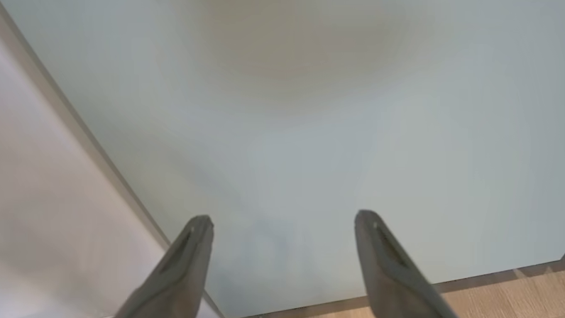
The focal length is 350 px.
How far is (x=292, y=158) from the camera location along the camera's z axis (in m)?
0.244

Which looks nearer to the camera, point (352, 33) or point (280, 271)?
point (352, 33)

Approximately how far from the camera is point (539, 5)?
0.187 meters

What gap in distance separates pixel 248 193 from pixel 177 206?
0.187 ft

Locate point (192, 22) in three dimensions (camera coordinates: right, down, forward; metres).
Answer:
(-0.044, -0.068, 0.174)

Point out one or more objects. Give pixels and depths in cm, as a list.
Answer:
- pale green cabinet door (363, 65): 20.1 cm

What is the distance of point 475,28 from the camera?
193mm

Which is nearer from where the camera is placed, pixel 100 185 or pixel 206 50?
pixel 206 50

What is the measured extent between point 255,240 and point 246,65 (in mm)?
170

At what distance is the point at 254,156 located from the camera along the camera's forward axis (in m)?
0.240

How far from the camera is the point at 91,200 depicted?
254 millimetres

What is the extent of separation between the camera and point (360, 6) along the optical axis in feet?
0.586

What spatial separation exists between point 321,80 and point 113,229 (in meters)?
0.206

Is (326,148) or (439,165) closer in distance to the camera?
(326,148)

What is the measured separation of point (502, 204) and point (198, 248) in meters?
0.320

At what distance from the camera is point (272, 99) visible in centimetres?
21.0

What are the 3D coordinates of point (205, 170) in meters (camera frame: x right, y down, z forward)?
(-0.054, 0.009, 0.244)

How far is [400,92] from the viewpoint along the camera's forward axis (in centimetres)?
21.6
